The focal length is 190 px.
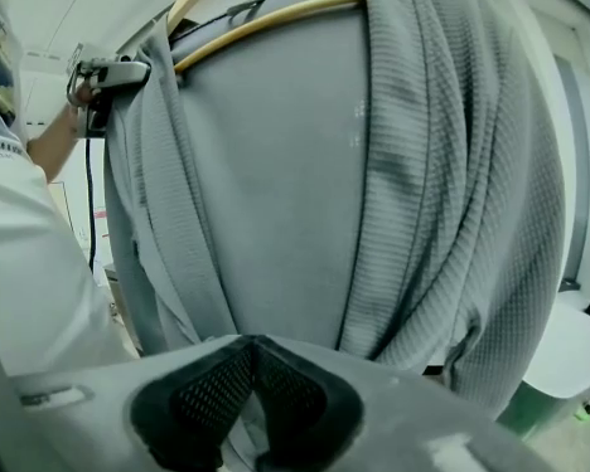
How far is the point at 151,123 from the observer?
129mm

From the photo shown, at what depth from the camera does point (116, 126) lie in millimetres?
149

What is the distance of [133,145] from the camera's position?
13.9cm

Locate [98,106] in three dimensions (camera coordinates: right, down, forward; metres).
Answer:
(-0.257, -0.186, 0.144)

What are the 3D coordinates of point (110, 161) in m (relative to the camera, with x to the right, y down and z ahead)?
(-0.231, -0.100, 0.164)

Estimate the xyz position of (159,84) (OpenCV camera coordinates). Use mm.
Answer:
(-124, -151, 126)

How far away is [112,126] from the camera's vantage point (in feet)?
0.499

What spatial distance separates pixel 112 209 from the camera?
6.92 inches

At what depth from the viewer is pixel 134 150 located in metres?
0.139

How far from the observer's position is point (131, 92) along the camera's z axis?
0.470ft

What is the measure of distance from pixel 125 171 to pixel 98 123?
11.8 cm

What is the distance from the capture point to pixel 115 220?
0.178 meters

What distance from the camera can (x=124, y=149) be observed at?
0.147 metres
